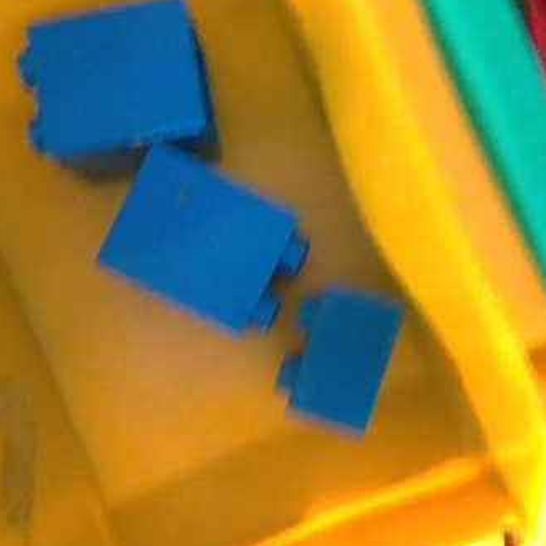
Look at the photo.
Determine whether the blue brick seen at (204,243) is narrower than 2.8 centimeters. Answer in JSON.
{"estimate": false}

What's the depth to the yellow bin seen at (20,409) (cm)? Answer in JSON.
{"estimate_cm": 15.9}

